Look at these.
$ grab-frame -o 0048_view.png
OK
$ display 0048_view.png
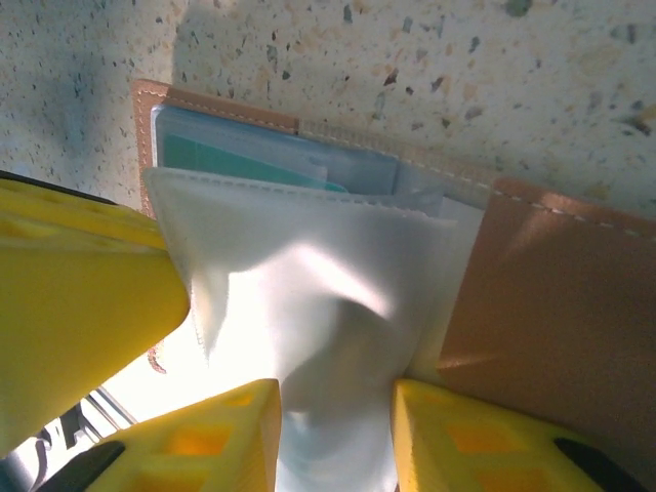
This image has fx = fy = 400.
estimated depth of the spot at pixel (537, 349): 6.9 cm
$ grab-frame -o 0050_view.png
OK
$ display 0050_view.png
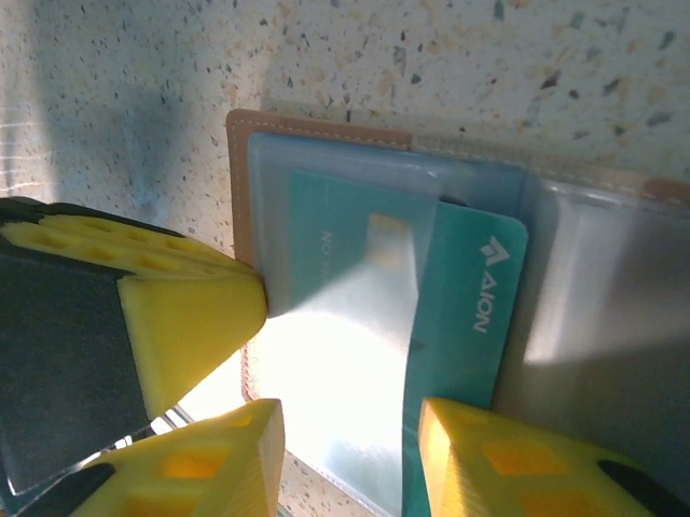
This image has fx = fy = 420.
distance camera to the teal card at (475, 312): 8.5 cm
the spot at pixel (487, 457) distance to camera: 6.6 cm
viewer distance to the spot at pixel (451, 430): 7.3 cm
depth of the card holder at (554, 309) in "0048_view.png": 6.6 cm
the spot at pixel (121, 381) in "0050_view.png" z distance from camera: 9.3 cm
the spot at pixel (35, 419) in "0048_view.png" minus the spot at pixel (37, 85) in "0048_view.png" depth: -10.2 cm
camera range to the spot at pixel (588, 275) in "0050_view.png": 7.1 cm
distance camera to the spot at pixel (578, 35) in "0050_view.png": 6.6 cm
